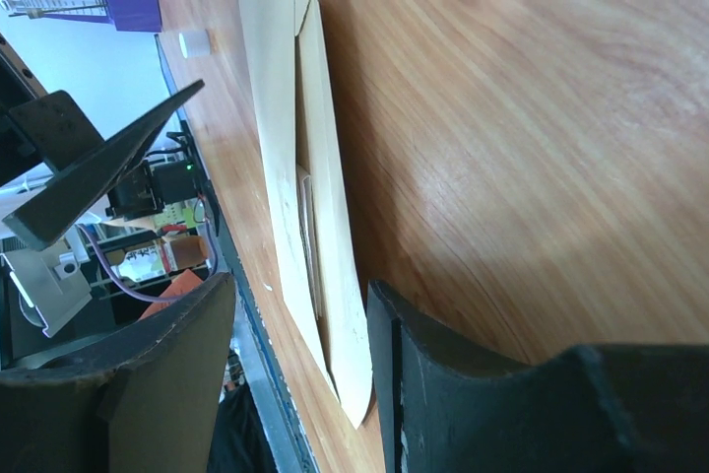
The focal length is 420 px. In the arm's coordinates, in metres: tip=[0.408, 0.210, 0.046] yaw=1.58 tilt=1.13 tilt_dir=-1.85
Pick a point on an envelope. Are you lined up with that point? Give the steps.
Envelope: at (281, 25)
Going straight down, the gripper lands at: (379, 258)
Error right in the image: about -0.077 m
Error up in the image: about 0.071 m
Image right, in the arm's axes = (cos(yaw), sin(yaw)) = (cos(1.58), sin(1.58)) = (-0.009, 1.000)
Image up, in the arm's axes = (-sin(yaw), cos(yaw)) = (-1.000, -0.009)
Move = error right * image right + error up * image up = -0.077 * (-0.009, 1.000) + 0.071 * (-1.000, -0.009) = (-0.070, -0.078) m
Target = tip + move = (0.408, 0.210) + (-0.070, -0.078) = (0.338, 0.132) m
Distance to move = sqrt((-0.070)^2 + (-0.078)^2) = 0.105 m
Lined up (within 0.02 m)? 0.105 >= 0.02, so no
